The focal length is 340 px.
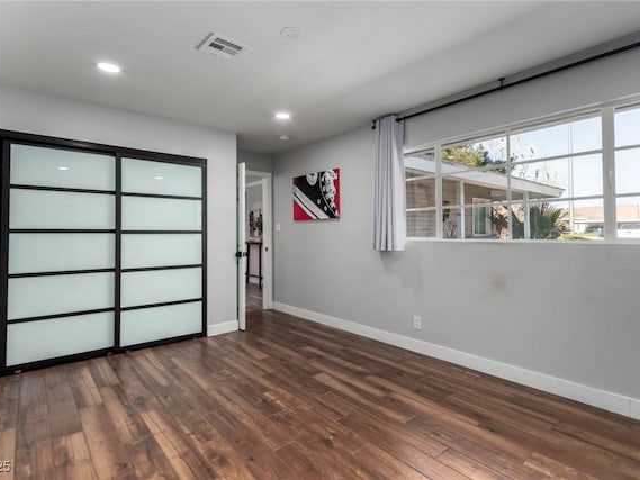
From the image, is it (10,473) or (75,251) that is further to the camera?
(75,251)

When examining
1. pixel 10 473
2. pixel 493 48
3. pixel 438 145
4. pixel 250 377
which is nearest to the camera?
pixel 10 473

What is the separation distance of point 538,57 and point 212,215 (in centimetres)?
366

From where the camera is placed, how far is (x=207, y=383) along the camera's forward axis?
9.27ft

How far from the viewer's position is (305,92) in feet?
10.6

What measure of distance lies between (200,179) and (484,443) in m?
3.85

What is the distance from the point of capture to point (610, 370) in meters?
2.52

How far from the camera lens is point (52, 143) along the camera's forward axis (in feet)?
10.4

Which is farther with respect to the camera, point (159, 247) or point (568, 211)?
point (159, 247)

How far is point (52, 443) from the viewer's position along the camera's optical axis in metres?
1.98

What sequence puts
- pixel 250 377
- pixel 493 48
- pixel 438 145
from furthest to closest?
pixel 438 145 → pixel 250 377 → pixel 493 48

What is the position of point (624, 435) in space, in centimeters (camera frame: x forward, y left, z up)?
(220, -192, -124)

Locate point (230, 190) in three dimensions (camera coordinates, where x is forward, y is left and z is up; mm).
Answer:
(4448, 1211, 662)

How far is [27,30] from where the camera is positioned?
85.7 inches

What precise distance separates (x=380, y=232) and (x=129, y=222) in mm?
2831

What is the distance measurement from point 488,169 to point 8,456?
4.10 metres

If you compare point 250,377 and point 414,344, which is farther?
point 414,344

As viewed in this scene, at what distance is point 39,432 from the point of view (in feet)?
6.86

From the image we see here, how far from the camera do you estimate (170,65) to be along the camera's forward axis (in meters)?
2.67

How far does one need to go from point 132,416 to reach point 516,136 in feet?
12.5

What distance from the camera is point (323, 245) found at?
486 cm

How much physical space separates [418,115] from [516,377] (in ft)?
8.87

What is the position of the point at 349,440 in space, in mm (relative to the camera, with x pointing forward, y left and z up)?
(2073, -177, -1233)
